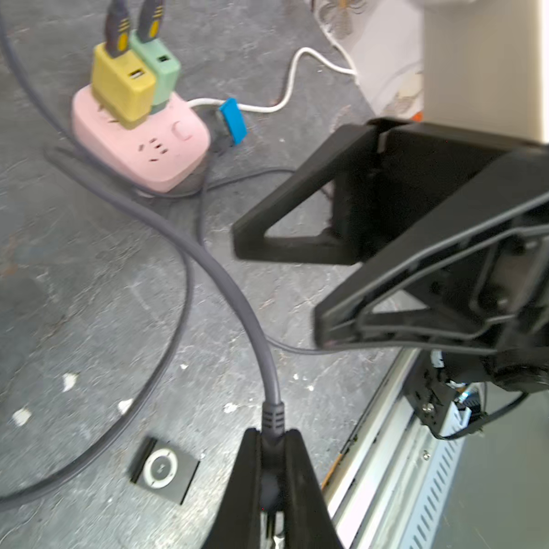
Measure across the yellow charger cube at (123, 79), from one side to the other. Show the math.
True span ≈ 4.9 cm
Edges: (100, 103), (142, 61)
Span in the image = √((142 - 100)² + (103 - 61)²) = 59 px
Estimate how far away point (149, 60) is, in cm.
24.0
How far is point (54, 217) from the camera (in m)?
0.237
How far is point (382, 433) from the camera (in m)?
0.351
